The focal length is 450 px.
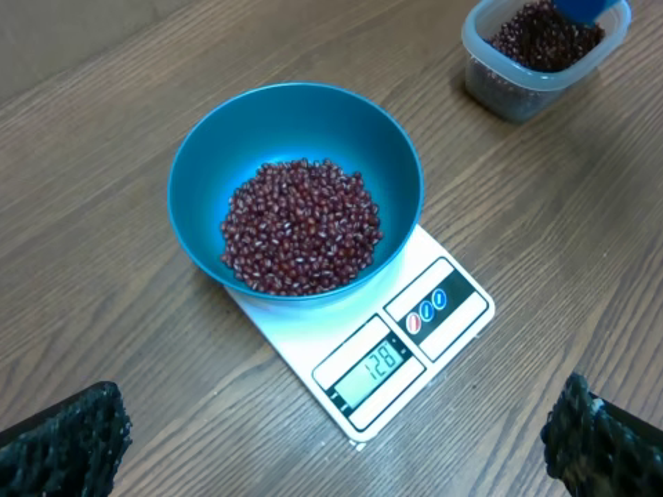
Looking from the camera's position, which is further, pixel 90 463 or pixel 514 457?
pixel 514 457

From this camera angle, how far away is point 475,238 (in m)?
0.391

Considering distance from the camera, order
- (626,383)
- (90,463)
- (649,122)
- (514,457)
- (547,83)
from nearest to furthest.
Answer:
(90,463)
(514,457)
(626,383)
(547,83)
(649,122)

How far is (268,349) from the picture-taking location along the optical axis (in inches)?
13.78

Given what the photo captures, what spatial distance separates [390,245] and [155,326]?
7.72 inches

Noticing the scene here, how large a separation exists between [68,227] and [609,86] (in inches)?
21.92

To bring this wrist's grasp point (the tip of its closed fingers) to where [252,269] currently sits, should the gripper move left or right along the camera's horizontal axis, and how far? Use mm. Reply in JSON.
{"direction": "left", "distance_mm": 59}

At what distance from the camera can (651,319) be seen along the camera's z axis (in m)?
0.358

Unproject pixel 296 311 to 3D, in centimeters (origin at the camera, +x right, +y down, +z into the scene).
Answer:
(-2.6, 4.7, 33.9)

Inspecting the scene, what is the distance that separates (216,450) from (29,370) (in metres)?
0.158

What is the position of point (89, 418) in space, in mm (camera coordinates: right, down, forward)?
(-45, 32, 84)

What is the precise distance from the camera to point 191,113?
0.455m

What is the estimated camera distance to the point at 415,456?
1.036 ft

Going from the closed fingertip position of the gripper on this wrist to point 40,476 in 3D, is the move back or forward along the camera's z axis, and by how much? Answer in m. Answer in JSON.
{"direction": "back", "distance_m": 0.022}

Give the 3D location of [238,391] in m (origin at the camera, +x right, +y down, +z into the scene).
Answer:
(-0.069, 0.107, 0.337)

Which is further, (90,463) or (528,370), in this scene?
(528,370)

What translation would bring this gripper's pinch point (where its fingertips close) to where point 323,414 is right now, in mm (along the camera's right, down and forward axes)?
(-8, 88, 234)

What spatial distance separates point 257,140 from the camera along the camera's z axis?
1.179ft

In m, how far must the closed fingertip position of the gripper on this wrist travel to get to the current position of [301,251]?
0.233

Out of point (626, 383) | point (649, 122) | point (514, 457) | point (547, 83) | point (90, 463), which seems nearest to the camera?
point (90, 463)

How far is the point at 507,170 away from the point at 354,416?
0.268 metres

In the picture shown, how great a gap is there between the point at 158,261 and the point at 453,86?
0.341 metres

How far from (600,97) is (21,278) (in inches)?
22.78

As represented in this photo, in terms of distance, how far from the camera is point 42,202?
1.348 ft

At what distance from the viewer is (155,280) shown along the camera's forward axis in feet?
1.234

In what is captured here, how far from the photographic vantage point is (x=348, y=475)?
311 millimetres

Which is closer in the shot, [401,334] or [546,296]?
[401,334]
